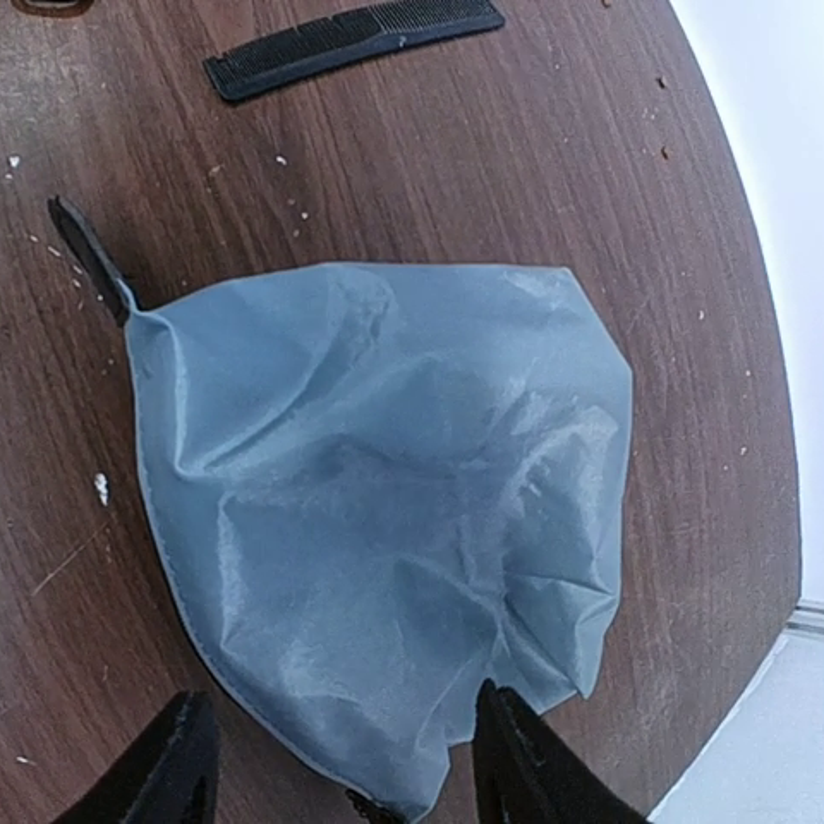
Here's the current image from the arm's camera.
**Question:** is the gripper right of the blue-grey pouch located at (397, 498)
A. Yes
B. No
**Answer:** B

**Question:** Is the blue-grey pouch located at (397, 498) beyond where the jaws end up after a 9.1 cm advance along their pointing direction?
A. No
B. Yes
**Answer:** A

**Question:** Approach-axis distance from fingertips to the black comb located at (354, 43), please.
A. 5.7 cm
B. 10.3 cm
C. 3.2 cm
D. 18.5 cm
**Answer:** D

